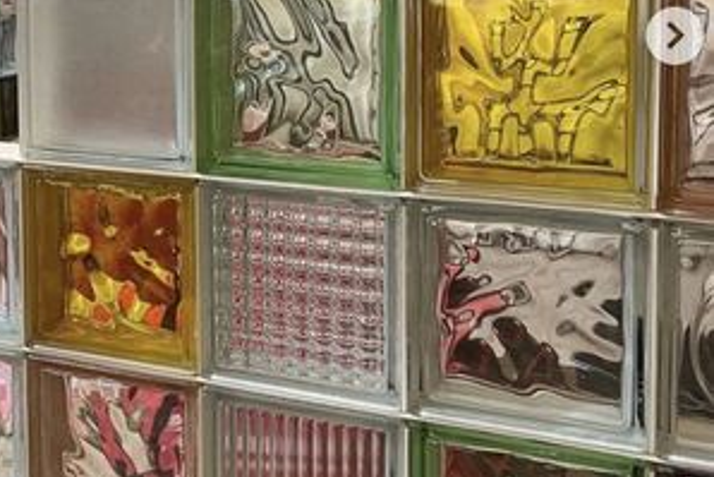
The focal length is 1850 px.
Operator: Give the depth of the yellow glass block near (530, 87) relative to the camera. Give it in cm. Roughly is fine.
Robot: 158 cm.
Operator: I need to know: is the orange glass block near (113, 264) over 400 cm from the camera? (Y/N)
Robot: N.
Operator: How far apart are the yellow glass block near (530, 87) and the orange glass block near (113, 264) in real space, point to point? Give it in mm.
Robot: 454 mm.
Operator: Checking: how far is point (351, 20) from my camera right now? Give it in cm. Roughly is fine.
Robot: 166 cm.
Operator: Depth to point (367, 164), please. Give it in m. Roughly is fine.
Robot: 1.66 m.
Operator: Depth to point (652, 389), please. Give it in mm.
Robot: 1549 mm.
